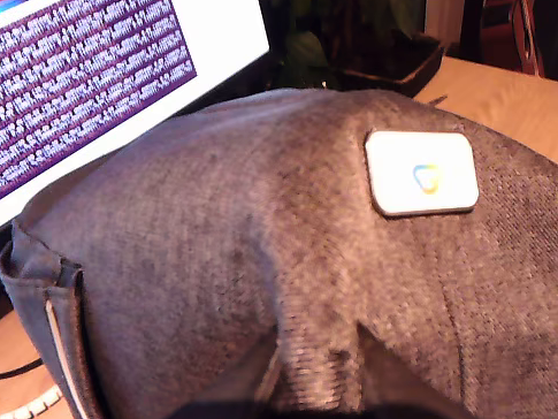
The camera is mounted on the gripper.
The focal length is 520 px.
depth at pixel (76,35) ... 43 cm
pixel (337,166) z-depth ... 15 cm
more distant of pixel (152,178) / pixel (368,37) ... pixel (368,37)
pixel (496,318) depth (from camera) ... 15 cm
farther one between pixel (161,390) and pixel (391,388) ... pixel (161,390)
